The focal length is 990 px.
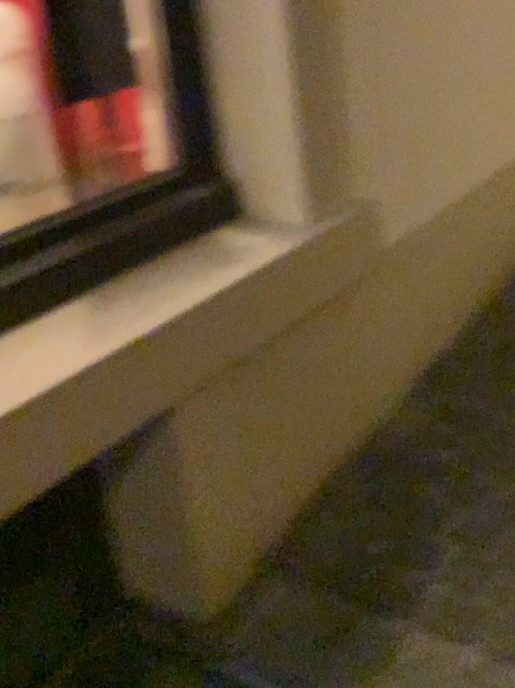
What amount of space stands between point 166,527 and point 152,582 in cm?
11

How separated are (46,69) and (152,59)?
11.7 inches

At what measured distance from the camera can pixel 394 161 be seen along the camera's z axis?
2.29m

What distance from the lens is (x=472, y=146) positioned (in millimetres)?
2664

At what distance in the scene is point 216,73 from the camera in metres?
1.81

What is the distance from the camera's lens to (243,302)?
1831mm

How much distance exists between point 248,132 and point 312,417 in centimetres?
65

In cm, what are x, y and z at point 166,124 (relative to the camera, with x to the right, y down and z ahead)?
(-18, -43, 190)

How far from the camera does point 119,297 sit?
1.66 m

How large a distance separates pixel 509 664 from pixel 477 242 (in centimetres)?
140

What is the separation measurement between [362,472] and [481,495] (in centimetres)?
26

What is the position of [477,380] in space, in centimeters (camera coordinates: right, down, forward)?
(53, 9, 237)

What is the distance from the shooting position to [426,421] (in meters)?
2.26

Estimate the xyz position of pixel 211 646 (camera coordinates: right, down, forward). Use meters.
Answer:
(-0.08, 0.53, 1.80)

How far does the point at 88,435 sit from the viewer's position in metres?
1.54

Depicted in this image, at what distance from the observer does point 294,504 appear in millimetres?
2091

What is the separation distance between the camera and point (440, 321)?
2.59 meters
